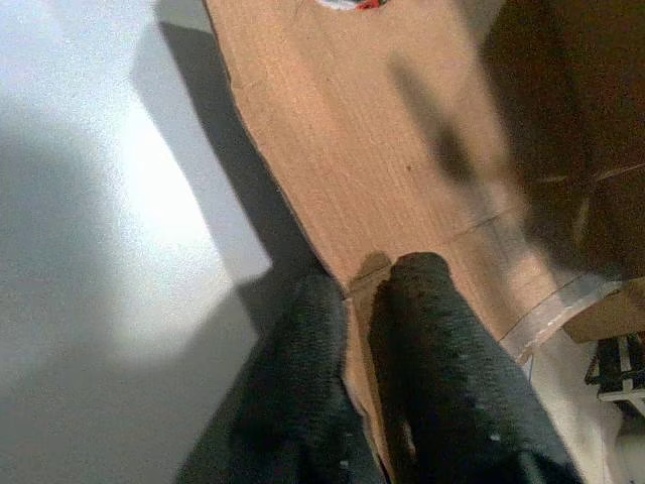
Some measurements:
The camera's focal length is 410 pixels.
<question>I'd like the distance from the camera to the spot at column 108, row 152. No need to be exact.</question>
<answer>9 centimetres.</answer>
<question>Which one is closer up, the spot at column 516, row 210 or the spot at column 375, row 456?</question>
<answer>The spot at column 375, row 456.</answer>
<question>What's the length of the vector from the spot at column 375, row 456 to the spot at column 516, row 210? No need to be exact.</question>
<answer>12 centimetres.</answer>
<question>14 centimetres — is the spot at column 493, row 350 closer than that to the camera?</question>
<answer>Yes.</answer>
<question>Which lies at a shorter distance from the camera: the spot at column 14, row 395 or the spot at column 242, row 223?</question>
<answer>The spot at column 14, row 395.</answer>
